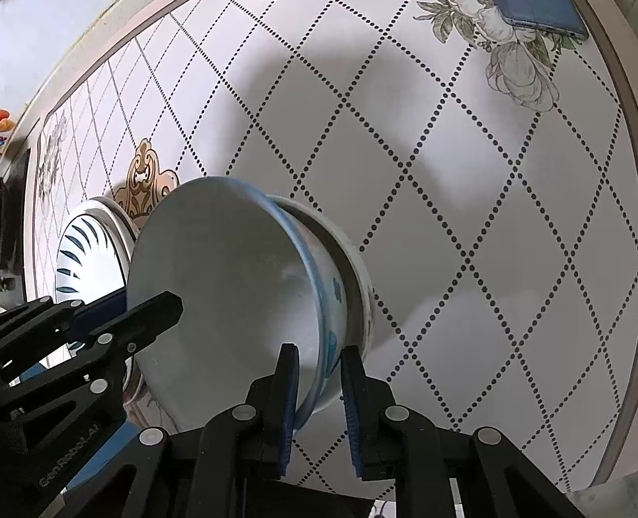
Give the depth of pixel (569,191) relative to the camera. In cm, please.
I'd say 13.1cm.

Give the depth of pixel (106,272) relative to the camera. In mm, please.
It's about 245mm away.

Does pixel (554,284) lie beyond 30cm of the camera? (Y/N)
N.

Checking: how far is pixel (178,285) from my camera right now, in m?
Maybe 0.151m.

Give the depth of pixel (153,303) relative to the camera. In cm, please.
12.9cm or so.

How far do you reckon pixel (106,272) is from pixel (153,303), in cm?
They're about 17.4cm apart.

